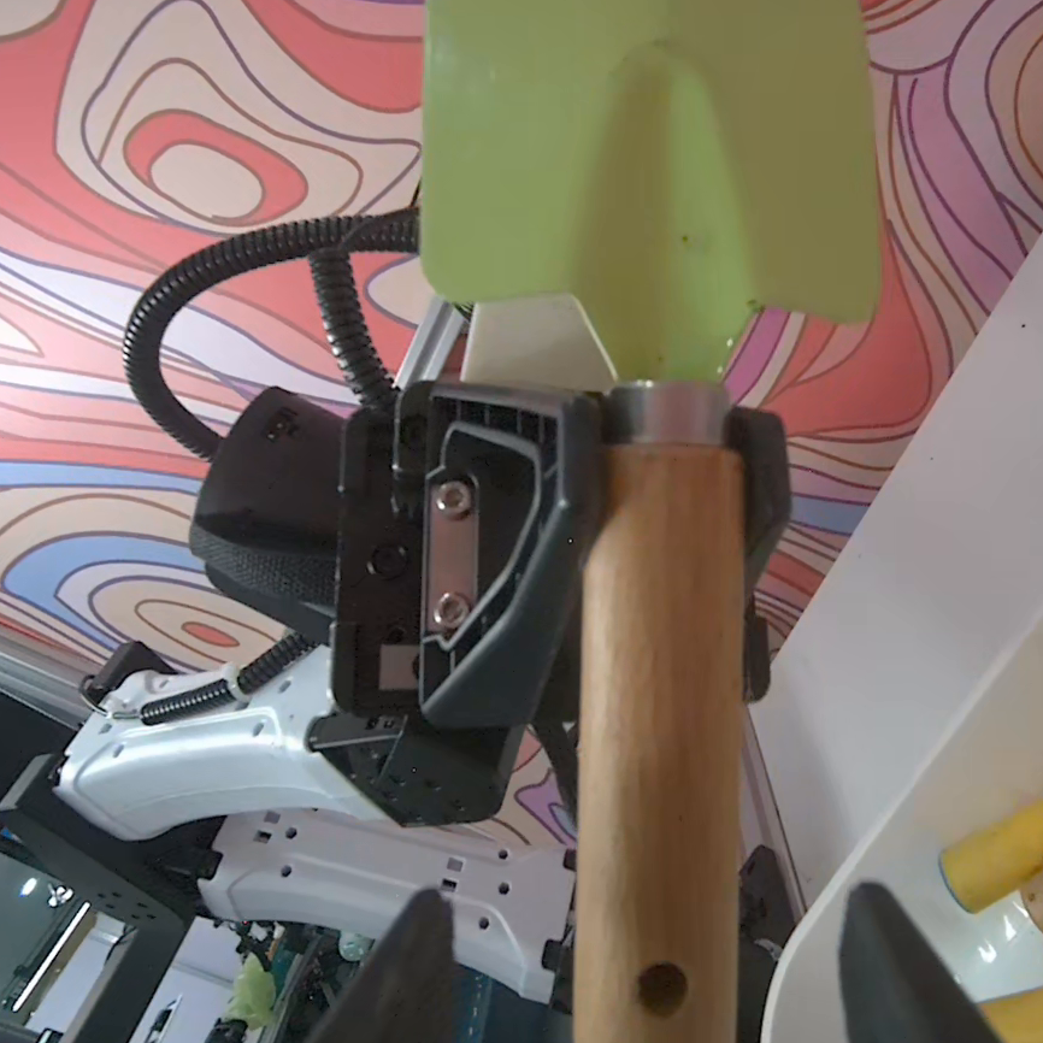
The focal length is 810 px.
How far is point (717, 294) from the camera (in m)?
0.123
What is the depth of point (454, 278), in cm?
12.4
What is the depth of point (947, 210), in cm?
65.8
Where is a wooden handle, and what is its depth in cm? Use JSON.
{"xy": [654, 520], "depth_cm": 11.3}
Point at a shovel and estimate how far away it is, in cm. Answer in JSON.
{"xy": [647, 49], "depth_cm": 11.8}
